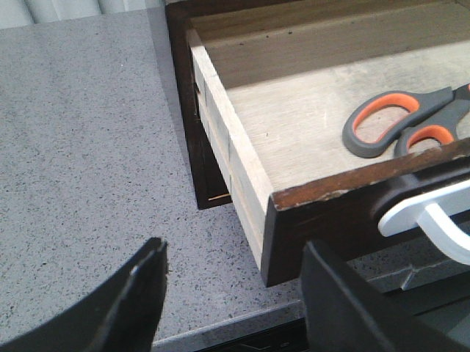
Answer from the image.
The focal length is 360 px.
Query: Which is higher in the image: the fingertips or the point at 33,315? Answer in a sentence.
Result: In the image, the fingertips appear higher than the point at 33,315.
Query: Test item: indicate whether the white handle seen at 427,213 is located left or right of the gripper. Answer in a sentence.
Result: For the white handle seen at 427,213, it's right.
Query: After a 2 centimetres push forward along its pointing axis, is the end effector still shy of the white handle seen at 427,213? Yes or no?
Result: yes
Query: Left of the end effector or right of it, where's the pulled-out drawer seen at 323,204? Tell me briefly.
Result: Right, I think.
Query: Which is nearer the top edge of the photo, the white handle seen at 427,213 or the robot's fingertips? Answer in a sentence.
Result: The white handle seen at 427,213 is nearer the top of the photo than the robot's fingertips.
